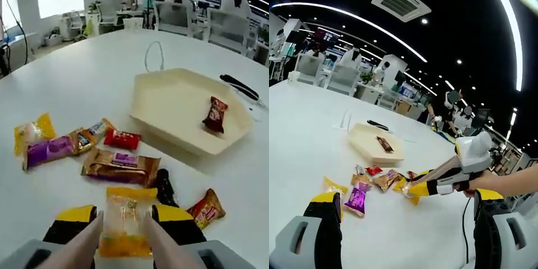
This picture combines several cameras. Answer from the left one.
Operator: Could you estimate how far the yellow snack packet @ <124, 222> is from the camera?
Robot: Around 5.1 inches.
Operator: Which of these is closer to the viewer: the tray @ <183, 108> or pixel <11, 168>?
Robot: Pixel <11, 168>.
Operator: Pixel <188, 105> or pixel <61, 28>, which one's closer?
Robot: Pixel <188, 105>.
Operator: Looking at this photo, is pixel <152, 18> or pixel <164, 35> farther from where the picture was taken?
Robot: Pixel <152, 18>.
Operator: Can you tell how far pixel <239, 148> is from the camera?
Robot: Around 8.0 inches.
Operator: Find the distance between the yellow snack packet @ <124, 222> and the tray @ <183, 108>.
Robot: Around 7.9 inches.
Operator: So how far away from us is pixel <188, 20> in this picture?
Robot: Around 51.4 inches.
